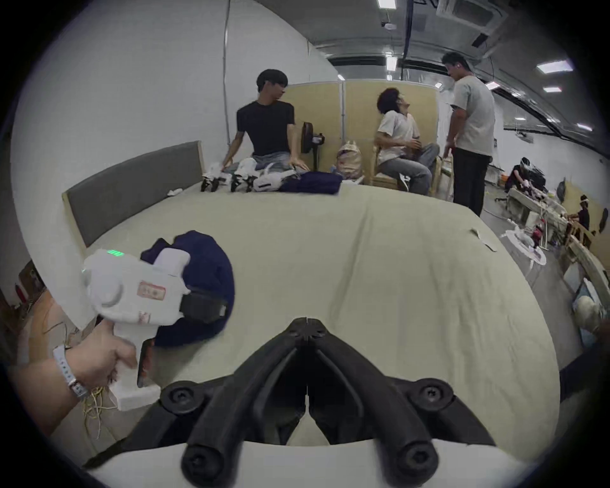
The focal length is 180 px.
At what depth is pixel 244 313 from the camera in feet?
0.94

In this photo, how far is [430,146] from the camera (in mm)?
1067

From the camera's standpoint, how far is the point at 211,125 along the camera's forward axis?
1328mm

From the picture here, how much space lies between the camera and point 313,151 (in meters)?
1.78

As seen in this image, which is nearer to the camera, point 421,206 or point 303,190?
point 421,206

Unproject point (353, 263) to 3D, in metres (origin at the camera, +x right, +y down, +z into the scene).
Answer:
(0.106, 0.043, 0.386)

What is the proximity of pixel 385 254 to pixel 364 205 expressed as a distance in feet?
1.09

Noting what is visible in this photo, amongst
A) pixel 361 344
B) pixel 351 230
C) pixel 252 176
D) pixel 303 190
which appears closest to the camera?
pixel 361 344

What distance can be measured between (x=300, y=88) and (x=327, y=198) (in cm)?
172.1

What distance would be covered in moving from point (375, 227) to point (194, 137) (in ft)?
5.37

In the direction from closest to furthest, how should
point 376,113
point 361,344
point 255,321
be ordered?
1. point 361,344
2. point 255,321
3. point 376,113

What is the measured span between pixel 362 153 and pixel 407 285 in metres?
1.75

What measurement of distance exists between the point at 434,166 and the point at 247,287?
146.2cm

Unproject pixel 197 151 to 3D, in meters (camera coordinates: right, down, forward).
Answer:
(-0.923, -0.797, 1.248)

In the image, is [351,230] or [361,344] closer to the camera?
[361,344]

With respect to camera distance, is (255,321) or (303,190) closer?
(255,321)

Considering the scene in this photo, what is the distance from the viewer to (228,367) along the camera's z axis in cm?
20.3

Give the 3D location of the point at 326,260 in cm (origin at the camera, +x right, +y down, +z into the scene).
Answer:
(4.9, 3.6, 40.4)

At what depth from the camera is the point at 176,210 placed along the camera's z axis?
79.5 centimetres

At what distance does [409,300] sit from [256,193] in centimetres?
84.0

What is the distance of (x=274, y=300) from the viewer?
31.1 cm

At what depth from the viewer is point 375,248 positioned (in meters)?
0.43

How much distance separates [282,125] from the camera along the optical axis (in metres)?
1.17
